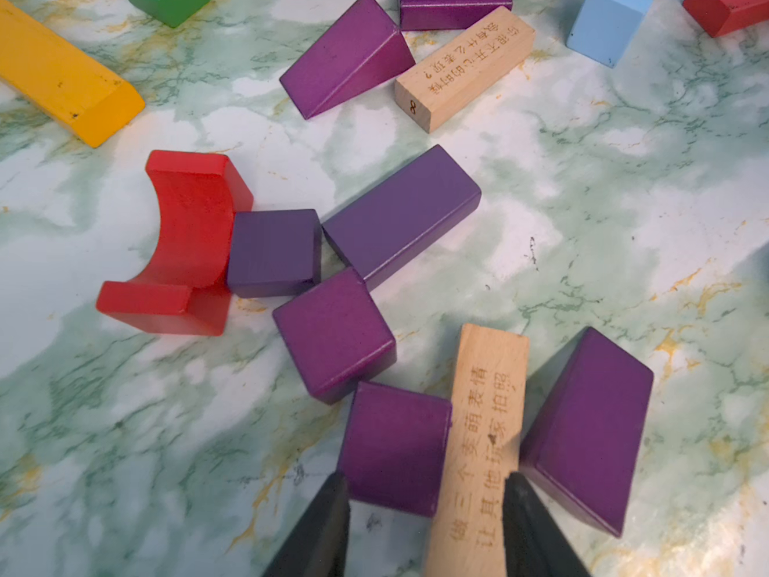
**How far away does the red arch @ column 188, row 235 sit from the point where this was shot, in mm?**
147 mm

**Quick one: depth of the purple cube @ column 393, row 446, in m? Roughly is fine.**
0.11 m

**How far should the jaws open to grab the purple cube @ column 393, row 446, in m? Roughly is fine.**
0.03 m

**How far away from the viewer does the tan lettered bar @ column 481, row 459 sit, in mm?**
125 mm

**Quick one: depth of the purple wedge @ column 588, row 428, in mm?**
127 mm

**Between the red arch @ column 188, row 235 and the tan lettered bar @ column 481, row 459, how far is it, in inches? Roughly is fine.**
5 in

